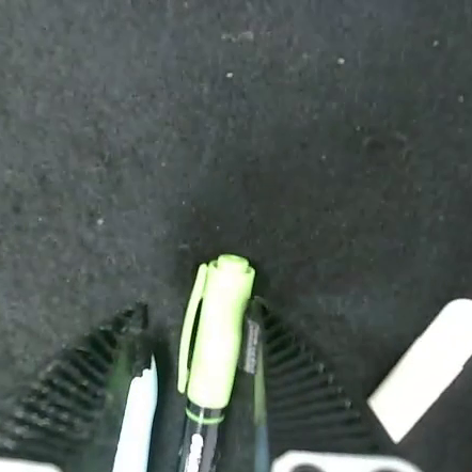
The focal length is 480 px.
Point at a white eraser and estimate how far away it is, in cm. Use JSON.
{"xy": [431, 368], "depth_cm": 13.0}
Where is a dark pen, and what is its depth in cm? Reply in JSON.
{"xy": [193, 459], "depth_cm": 13.2}
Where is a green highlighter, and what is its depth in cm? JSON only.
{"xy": [217, 331], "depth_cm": 12.6}
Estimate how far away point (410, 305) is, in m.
0.128
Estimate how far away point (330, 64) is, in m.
0.112
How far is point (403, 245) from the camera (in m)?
0.124
